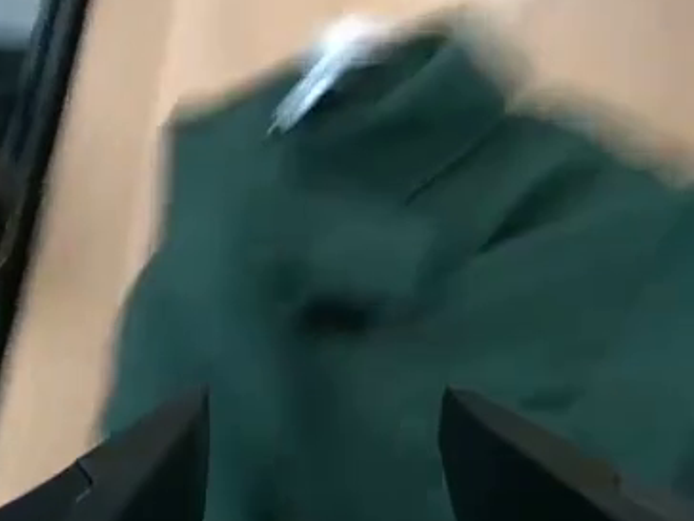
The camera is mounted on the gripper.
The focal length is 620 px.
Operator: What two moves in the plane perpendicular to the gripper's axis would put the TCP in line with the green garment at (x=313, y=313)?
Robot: right by 0.5cm, then down by 3.1cm
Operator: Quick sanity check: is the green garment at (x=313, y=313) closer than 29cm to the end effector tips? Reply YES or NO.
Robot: YES
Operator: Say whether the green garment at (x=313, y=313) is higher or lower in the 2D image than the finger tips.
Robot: higher
